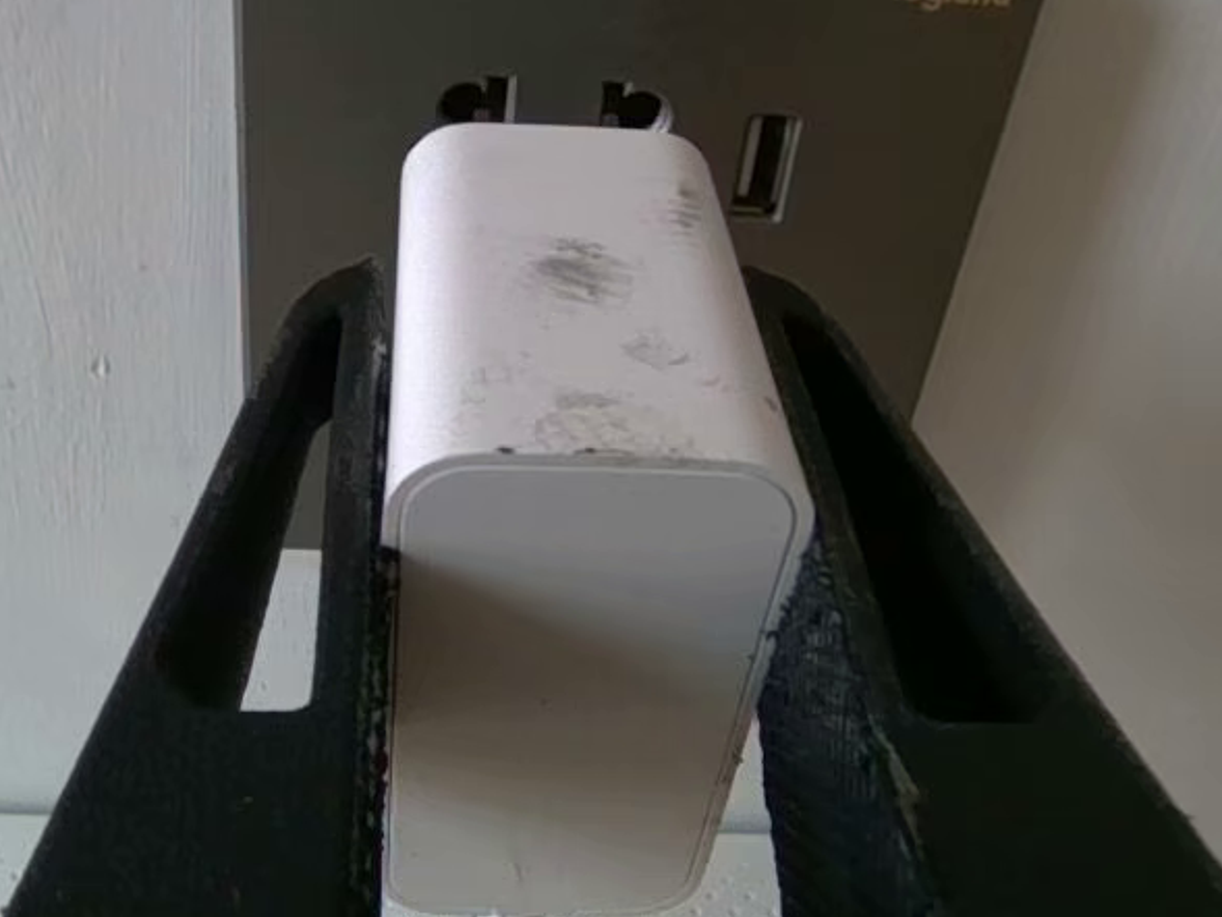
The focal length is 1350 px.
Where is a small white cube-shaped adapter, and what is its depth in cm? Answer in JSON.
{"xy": [596, 511], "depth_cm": 8.3}
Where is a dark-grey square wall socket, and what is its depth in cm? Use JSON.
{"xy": [810, 34], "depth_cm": 13.9}
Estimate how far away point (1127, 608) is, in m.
0.198
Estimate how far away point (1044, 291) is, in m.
0.166
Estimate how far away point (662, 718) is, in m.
0.098
